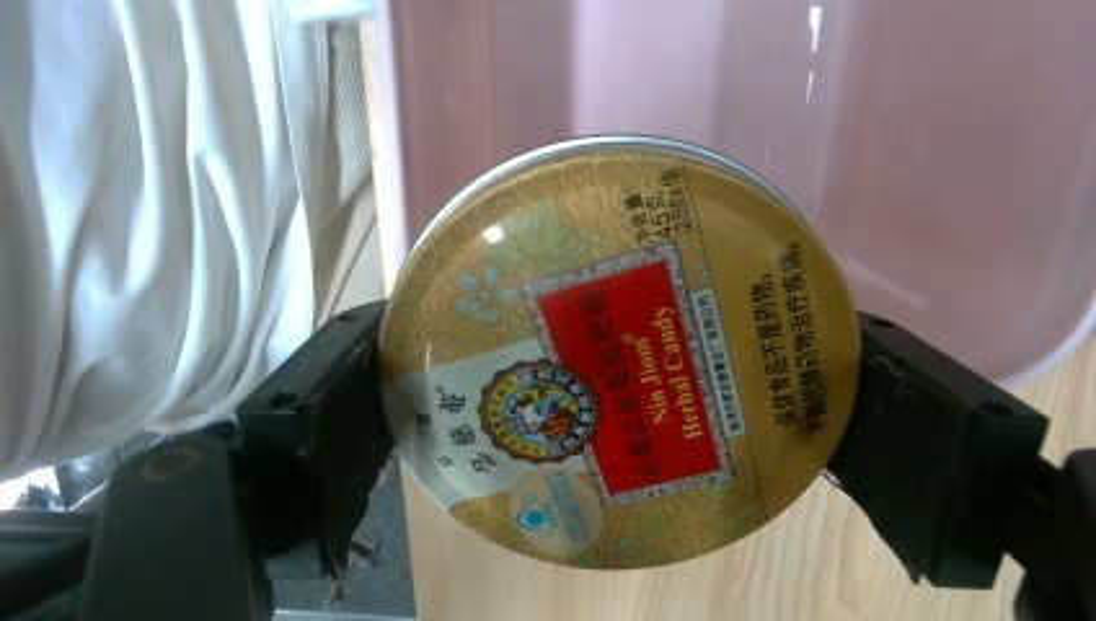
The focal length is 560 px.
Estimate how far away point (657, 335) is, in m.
0.08
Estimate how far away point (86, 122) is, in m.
0.21
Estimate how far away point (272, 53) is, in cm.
23.4
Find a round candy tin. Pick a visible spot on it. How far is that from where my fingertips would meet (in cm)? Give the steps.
Where the fingertips would meet: pixel (591, 342), depth: about 11.2 cm
Round candy tin: pixel (621, 332), depth: about 7.6 cm
Ahead = object depth - fingertip depth = 7.6 - 11.2 = -3.6 cm
Right of the fingertips: about 0.1 cm
Down from the fingertips: about -0.3 cm
Total distance = sqrt(ahead^2 + right^2 + down^2) = sqrt((-3.6)^2 + 0.1^2 + (-0.3)^2) = 3.6 cm
